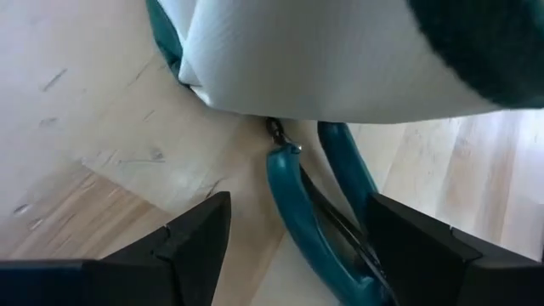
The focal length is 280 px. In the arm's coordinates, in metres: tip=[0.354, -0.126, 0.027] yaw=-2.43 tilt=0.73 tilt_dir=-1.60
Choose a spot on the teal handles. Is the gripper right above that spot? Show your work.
Teal handles: at (292, 204)
Going straight down, the gripper lands at: (296, 203)
Offset right in the picture: about -0.001 m
Offset up in the picture: about 0.000 m
Picture right, in the arm's axes = (cos(yaw), sin(yaw)) = (cos(-2.43), sin(-2.43)) = (-0.757, -0.653)
Picture up, in the arm's axes = (-sin(yaw), cos(yaw)) = (0.653, -0.757)
Move = offset right * picture right + offset up * picture up = -0.001 * (-0.757, -0.653) + 0.000 * (0.653, -0.757) = (0.001, 0.001) m
New position = tip + move = (0.354, -0.126) + (0.001, 0.001) = (0.355, -0.125) m
Length of the move = sqrt(0.001^2 + 0.001^2) = 0.001 m
Lined up (within 0.02 m)? 0.001 < 0.02, so yes
